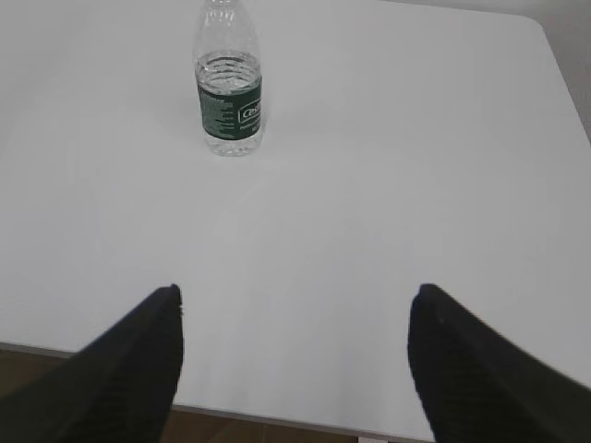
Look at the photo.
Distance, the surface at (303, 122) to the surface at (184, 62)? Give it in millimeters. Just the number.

174

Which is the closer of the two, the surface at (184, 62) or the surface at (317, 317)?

surface at (317, 317)

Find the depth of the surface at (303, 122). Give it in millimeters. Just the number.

504

